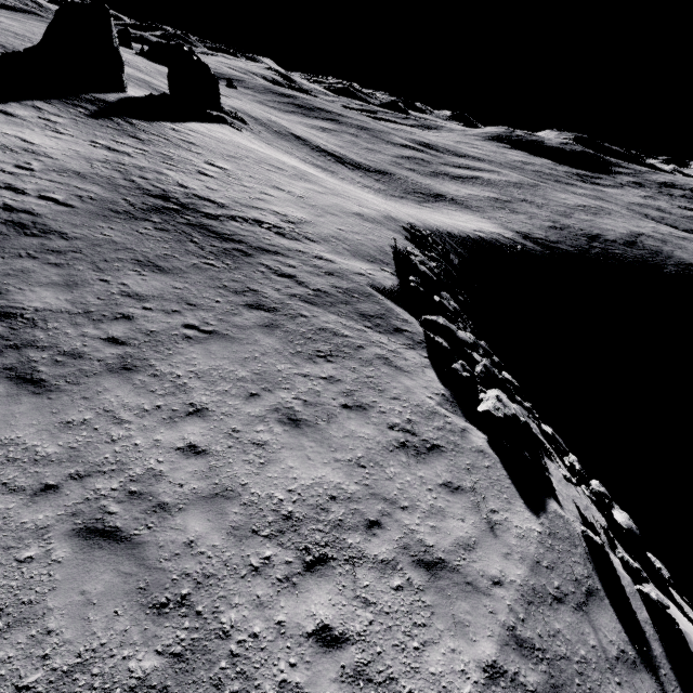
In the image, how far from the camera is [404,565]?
6414 mm

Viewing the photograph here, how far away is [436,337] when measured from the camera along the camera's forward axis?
49.6ft

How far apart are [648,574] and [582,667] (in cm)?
625

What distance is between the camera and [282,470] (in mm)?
7285

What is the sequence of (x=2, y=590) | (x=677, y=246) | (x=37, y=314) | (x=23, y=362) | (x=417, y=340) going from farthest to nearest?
(x=677, y=246) > (x=417, y=340) > (x=37, y=314) > (x=23, y=362) > (x=2, y=590)

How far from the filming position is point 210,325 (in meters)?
10.5

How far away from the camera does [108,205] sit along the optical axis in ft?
48.3

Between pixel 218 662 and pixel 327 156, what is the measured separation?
255 ft

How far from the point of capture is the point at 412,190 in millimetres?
72438

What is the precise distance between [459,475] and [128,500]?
276 inches

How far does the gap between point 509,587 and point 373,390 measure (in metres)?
5.31

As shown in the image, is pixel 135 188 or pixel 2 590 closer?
pixel 2 590

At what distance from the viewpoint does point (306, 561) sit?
19.8 feet

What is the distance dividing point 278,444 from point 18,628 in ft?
14.8

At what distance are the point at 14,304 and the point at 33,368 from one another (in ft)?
8.44

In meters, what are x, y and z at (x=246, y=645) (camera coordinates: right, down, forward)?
(-1.43, 4.28, 4.96)

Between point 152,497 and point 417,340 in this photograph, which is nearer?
point 152,497

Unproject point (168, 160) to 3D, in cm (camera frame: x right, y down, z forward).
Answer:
(-1107, -1154, 2153)

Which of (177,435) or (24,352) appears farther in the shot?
(24,352)

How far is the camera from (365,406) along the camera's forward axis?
30.9 ft

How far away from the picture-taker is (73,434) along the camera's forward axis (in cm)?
679

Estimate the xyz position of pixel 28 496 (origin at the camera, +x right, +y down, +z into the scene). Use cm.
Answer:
(-530, 250, 578)

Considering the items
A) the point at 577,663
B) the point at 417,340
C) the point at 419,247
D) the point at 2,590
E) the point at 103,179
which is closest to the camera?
the point at 2,590
